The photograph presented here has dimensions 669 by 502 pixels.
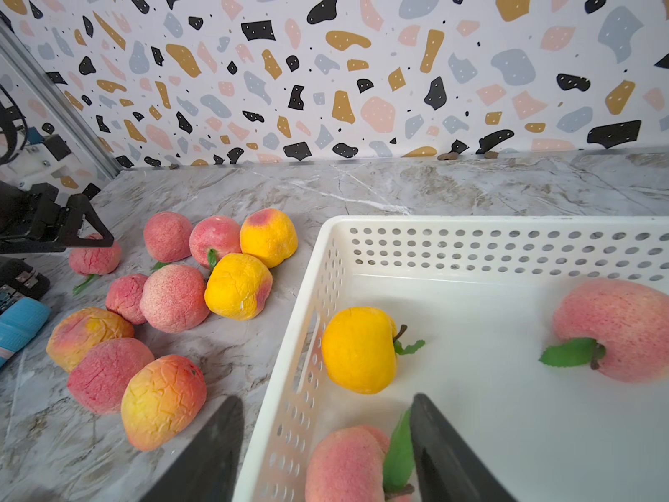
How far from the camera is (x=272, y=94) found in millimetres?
498

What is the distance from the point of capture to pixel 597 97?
0.388 meters

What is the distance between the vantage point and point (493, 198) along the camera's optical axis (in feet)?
1.260

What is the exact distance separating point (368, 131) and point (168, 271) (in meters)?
0.383

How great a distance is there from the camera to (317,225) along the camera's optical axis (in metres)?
0.418

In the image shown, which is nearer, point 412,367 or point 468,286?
point 412,367

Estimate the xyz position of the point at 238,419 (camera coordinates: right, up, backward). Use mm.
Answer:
(-31, -50, -89)

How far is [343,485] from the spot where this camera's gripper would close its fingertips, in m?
0.108

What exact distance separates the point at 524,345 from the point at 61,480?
0.449 meters

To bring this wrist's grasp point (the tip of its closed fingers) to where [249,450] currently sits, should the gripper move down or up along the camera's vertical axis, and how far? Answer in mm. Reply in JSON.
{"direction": "down", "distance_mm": 66}

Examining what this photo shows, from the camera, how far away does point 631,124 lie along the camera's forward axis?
0.400 meters

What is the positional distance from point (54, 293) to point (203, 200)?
268mm

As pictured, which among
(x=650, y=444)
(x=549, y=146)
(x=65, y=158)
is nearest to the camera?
(x=650, y=444)

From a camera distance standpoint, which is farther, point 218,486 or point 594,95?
point 594,95

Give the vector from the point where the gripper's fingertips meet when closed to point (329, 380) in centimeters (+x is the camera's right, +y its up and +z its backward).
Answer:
(-0.3, -6.5, -17.5)

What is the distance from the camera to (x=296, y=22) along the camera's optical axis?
41.3 cm

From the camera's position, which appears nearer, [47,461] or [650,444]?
[650,444]

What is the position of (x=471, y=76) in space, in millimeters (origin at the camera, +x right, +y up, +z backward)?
(195, 233, -408)

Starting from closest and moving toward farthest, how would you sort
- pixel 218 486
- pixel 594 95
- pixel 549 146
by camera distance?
pixel 218 486
pixel 594 95
pixel 549 146

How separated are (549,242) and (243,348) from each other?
31.7cm

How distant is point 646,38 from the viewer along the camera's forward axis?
33.8 centimetres

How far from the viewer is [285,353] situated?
21.0cm

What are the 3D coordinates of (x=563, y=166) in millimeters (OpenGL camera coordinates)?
(314, 108, -396)

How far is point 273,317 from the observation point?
331 mm

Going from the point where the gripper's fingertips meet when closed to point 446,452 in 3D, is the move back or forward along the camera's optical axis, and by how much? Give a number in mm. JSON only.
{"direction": "back", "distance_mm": 25}

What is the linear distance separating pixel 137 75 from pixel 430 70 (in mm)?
537

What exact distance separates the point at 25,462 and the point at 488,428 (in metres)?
0.446
